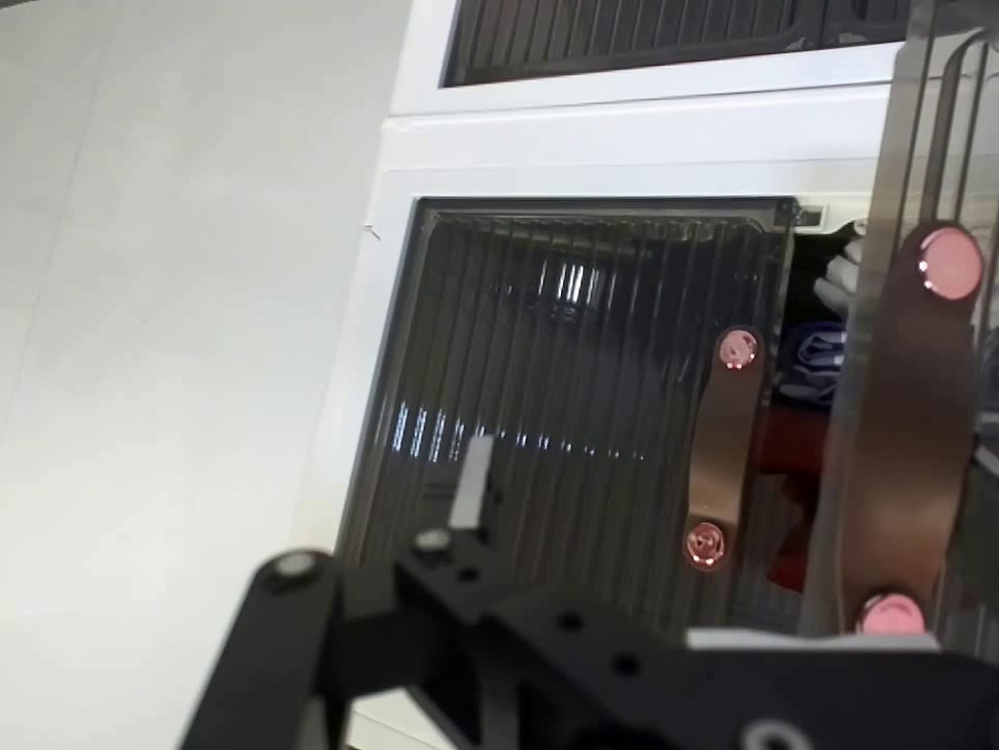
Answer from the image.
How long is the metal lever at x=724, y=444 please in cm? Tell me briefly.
It's 9.2 centimeters long.
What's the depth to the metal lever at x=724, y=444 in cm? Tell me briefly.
28.2 centimeters or so.
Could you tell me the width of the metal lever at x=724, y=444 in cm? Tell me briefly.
Somewhere near 2.2 centimeters.
